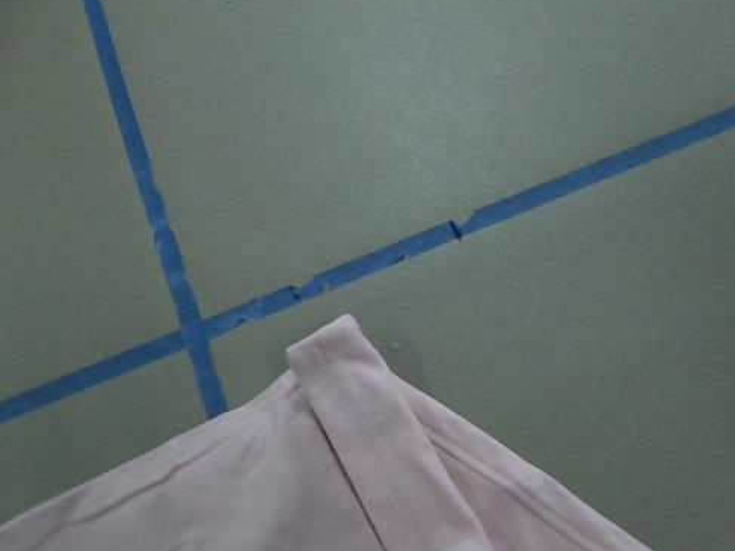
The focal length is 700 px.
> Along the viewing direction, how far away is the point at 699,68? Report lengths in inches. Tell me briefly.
I'd estimate 13.4 in.
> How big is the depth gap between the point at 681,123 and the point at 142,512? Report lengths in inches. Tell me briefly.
That's about 2.0 in.
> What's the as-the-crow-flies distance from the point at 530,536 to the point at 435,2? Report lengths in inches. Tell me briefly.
Looks like 10.8 in.
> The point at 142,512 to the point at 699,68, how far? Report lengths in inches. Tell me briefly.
They're about 12.8 in apart.
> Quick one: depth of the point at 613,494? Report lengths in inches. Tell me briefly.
Somewhere near 10.3 in.
